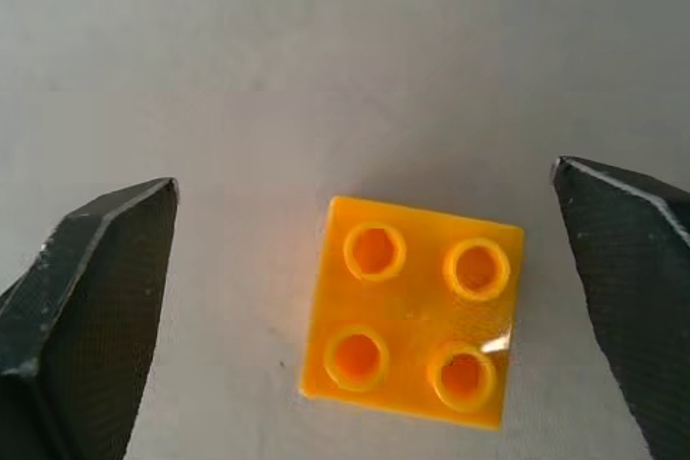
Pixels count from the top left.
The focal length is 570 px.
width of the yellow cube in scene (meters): 0.035
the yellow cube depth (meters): 0.097
